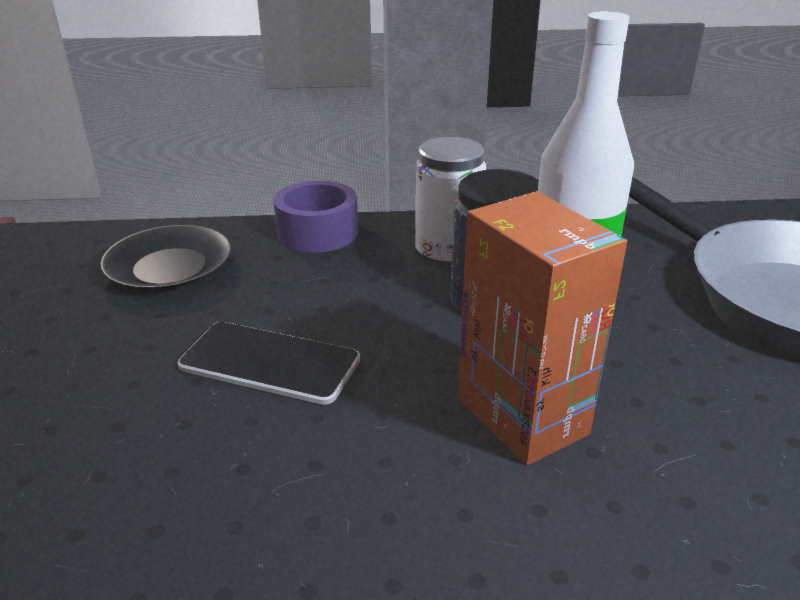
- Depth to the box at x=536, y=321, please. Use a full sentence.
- Along the camera's viewing axis, the box at x=536, y=321 is 0.50 m out.
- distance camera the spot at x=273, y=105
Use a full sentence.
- The spot at x=273, y=105 has a depth from the camera of 3.67 m.
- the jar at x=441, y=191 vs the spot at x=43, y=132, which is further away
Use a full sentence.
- Ranking the jar at x=441, y=191 and the spot at x=43, y=132 by depth, the farther comes out as the spot at x=43, y=132.
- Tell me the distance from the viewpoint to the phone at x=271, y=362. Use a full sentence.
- The camera sees the phone at x=271, y=362 at a depth of 0.66 m.
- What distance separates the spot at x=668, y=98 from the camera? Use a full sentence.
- The estimated depth of the spot at x=668, y=98 from the camera is 3.74 m.
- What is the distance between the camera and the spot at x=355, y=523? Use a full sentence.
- The distance between the lens and the spot at x=355, y=523 is 0.52 m.
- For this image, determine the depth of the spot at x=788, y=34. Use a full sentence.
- From where the picture was taken, the spot at x=788, y=34 is about 4.92 m away.
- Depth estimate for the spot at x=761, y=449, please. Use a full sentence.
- The camera sees the spot at x=761, y=449 at a depth of 0.58 m.
